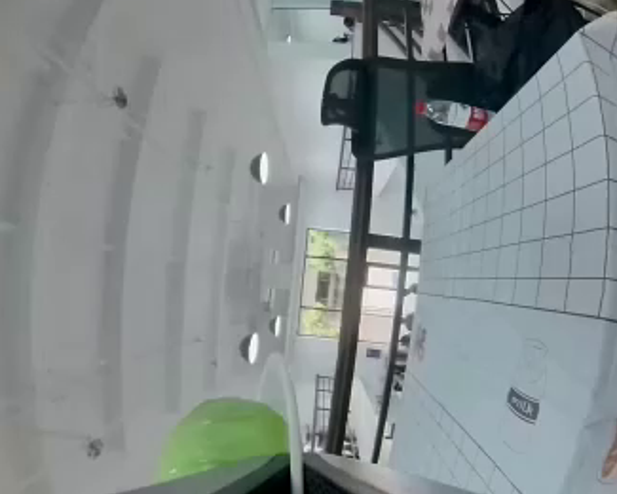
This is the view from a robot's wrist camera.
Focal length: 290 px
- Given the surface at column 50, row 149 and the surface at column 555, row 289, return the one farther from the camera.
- The surface at column 50, row 149.
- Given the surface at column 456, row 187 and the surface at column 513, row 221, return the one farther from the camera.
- The surface at column 456, row 187.
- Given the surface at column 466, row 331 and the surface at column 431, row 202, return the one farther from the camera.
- The surface at column 431, row 202.
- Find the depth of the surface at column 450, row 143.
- 1010 millimetres.
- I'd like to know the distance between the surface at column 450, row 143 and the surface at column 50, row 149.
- 2918 millimetres.
